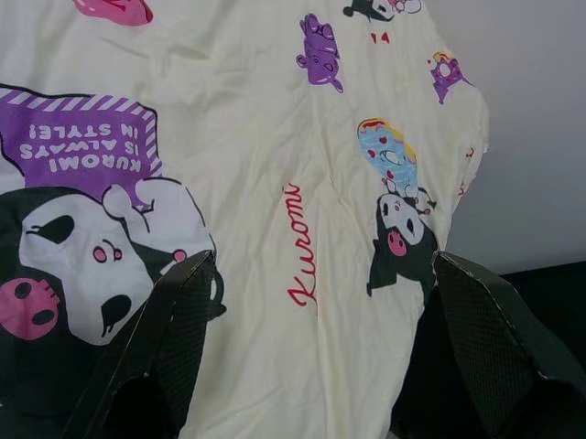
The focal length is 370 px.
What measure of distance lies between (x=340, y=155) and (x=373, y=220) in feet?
0.332

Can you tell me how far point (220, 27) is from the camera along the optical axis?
0.411 m

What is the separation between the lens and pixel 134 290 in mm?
264

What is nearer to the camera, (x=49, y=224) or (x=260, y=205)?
(x=49, y=224)

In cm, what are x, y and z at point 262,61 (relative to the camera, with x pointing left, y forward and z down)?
(3.4, 43.3, -18.2)

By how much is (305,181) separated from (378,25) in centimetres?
44.1

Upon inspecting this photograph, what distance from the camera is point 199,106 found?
1.207 ft

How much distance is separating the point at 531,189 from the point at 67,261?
1.023 meters

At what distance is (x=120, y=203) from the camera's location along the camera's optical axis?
27.9cm

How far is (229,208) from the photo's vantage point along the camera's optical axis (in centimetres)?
33.6

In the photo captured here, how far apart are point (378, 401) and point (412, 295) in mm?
164

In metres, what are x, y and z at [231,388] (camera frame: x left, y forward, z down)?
(0.046, 0.288, 0.129)

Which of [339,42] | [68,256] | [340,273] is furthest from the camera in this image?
[339,42]

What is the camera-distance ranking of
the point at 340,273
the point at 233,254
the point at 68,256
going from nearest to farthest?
the point at 68,256, the point at 233,254, the point at 340,273

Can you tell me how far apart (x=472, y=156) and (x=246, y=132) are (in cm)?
53.0

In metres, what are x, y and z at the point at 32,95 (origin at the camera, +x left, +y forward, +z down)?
(0.183, 0.266, -0.087)

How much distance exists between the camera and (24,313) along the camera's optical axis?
223 mm

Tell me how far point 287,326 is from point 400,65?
577 mm

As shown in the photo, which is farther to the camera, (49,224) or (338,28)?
(338,28)

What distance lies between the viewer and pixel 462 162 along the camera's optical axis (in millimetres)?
706

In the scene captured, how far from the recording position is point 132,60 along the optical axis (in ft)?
1.075

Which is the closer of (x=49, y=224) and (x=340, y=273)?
(x=49, y=224)

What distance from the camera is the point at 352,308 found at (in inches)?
16.79
